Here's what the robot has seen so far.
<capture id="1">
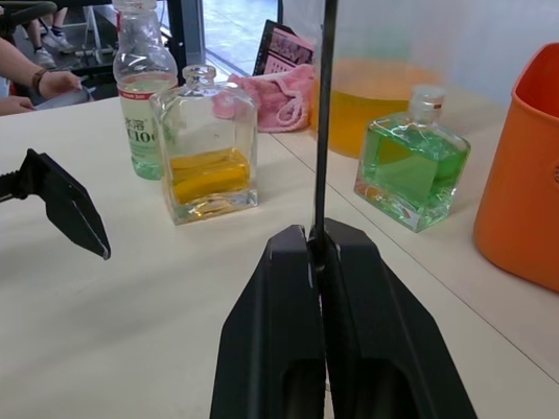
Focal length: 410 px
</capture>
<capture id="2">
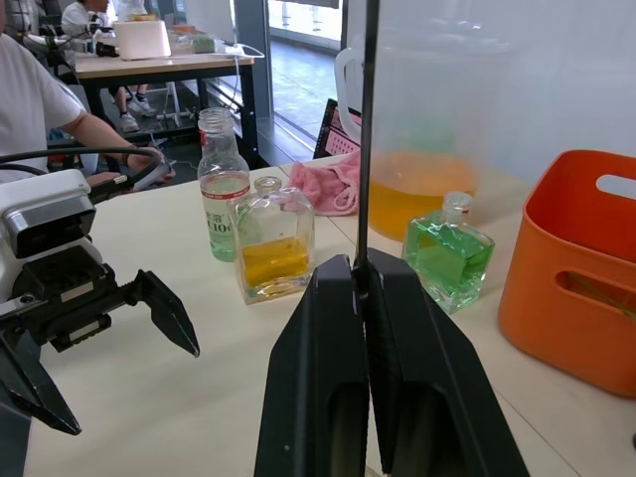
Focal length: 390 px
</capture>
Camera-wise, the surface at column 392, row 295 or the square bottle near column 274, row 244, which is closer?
The surface at column 392, row 295
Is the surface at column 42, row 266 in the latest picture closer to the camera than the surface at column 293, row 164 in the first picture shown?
Yes
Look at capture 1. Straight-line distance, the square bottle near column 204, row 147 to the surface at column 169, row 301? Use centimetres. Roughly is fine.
14 centimetres
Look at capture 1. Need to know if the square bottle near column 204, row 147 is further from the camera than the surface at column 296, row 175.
No
